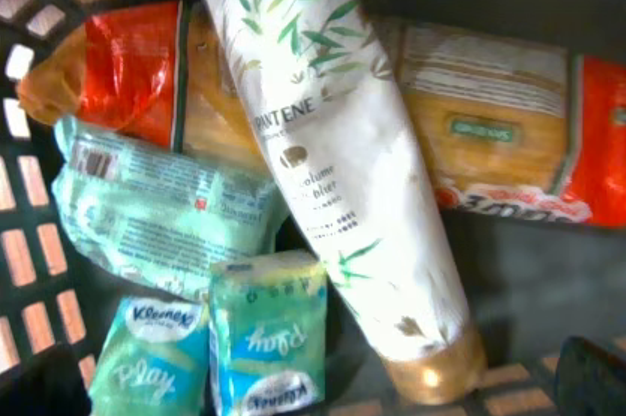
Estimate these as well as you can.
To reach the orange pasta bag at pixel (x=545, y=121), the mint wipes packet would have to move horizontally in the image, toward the right.
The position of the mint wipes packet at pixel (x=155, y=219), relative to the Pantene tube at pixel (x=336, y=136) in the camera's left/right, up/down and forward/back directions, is 9 cm left, 3 cm down and 4 cm forward.
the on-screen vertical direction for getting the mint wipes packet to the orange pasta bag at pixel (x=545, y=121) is up
